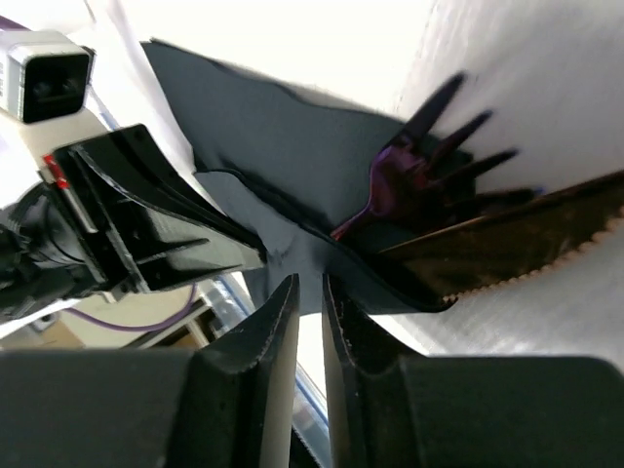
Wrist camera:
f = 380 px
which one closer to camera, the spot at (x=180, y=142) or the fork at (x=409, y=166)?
the fork at (x=409, y=166)
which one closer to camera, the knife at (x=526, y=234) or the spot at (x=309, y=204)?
the knife at (x=526, y=234)
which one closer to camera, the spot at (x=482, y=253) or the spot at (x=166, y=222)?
the spot at (x=482, y=253)
